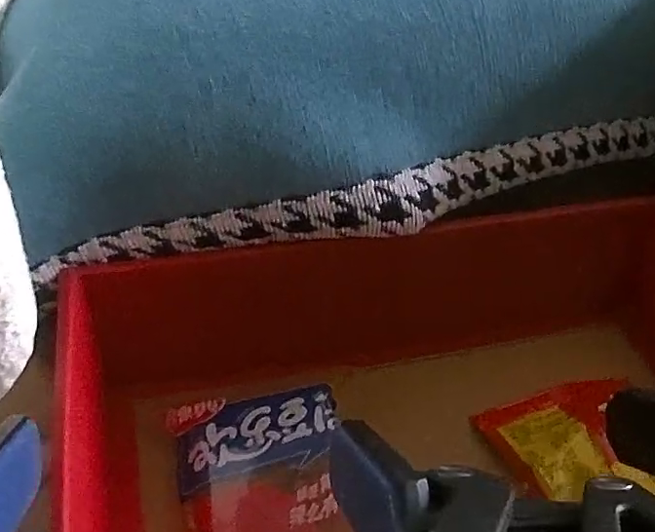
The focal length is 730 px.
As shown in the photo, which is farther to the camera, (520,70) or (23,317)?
(520,70)

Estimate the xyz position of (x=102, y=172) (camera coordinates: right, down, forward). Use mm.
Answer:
(-79, -33, 247)

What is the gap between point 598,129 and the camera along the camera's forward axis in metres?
0.336

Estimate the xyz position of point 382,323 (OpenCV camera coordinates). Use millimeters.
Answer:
(24, 25, 317)

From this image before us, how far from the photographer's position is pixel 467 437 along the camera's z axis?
0.297 m

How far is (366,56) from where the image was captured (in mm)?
267

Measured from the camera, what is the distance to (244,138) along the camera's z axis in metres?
0.255

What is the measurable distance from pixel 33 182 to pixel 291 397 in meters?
0.126

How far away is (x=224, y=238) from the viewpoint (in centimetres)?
27.7

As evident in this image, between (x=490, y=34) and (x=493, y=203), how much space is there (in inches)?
2.94

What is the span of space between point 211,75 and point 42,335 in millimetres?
123

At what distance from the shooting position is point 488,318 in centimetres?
33.3

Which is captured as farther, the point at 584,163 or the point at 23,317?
the point at 584,163

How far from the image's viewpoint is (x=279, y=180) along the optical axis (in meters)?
0.265

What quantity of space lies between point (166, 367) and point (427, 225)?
0.125 meters

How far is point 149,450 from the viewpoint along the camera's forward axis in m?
0.280

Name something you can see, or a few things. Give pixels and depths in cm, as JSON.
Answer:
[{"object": "blue-and-red snack packet", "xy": [256, 505], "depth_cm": 24.5}]

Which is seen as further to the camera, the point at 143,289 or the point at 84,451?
the point at 143,289
